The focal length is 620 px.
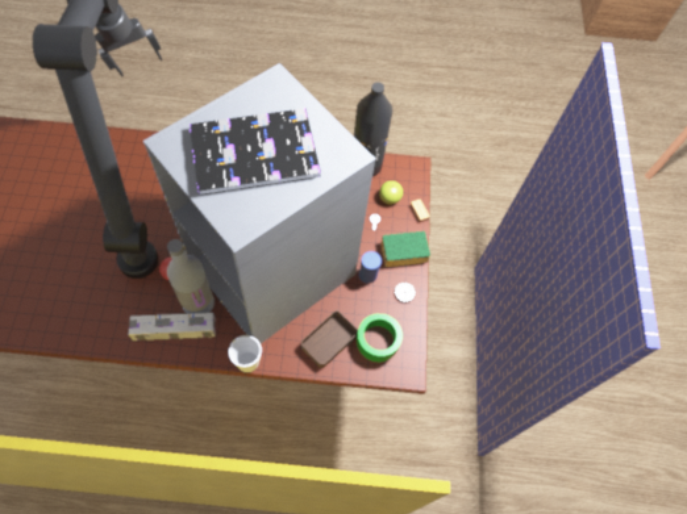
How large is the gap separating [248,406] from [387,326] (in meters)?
0.794

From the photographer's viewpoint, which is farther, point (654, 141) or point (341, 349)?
point (654, 141)

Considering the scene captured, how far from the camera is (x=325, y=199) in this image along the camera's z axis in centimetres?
109.4

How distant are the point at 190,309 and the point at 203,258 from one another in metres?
0.159

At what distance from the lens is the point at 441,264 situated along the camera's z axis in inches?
92.01

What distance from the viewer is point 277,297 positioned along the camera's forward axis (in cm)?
130.0

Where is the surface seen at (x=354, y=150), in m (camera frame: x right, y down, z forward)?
(0.020, -0.191, 1.113)

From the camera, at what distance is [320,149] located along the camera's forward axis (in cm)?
111.1

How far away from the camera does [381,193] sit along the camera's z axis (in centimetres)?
161.8

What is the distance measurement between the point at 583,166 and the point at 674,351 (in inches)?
47.38

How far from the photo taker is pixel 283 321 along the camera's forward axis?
4.748ft

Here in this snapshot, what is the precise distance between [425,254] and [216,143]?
2.140ft

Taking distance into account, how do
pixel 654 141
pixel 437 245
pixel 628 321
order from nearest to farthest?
pixel 628 321
pixel 437 245
pixel 654 141

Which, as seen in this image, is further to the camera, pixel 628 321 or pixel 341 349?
pixel 341 349

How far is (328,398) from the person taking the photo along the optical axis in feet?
6.863

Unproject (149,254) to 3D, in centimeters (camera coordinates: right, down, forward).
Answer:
(-47.4, -0.6, 150.7)

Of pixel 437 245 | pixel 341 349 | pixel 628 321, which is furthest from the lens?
pixel 437 245

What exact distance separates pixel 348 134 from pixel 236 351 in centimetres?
57.5

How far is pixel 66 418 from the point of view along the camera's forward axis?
79.33 inches

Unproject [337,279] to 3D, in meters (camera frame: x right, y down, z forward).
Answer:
(-0.015, 0.053, 1.484)

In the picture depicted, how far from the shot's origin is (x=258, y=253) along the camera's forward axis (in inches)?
42.27

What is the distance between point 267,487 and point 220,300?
1.450 feet
